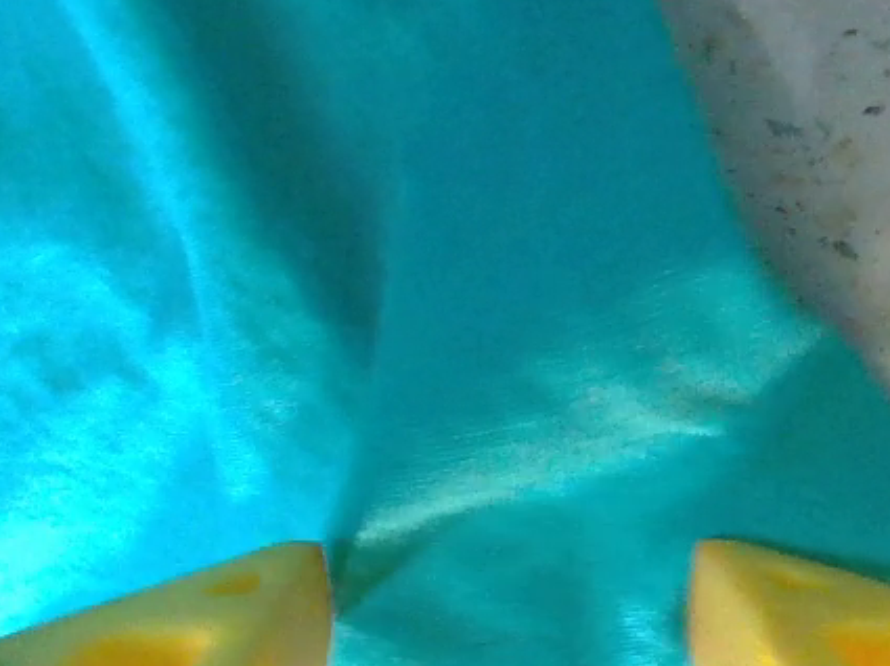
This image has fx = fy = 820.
What three-part shift, in the hand's frame, reaches the teal cloth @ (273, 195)? A rough figure will do. Use a full sentence.
The three-part move needed to put the fingertips on the teal cloth is 0.03 metres to the left, 0.04 metres up and 0.02 metres forward.
